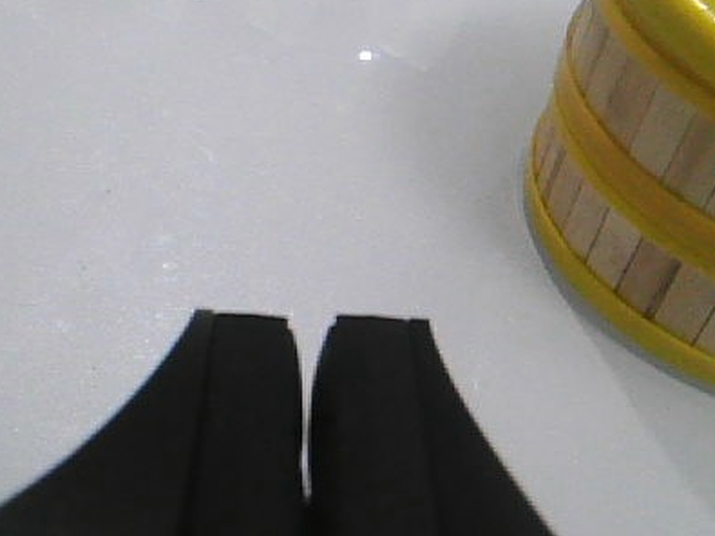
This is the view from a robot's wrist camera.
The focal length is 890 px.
Determine whether the surface at (118, 174) or the surface at (28, 507) is closer to the camera.
surface at (28, 507)
What's the spatial distance between the surface at (489, 8) and the surface at (652, 399) in m? Digits only.
0.280
Range to the surface at (489, 8) in m? Digits only.
0.548
What's the distance from my viewpoint to the surface at (603, 468) in m? Digits only.
0.349
Estimate how far the surface at (697, 402) lies from the surface at (603, 468) in the physical scene. In m, please. Digits only.
0.054
Is the camera more than 0.1 metres away from the surface at (697, 402)? (Y/N)
Y
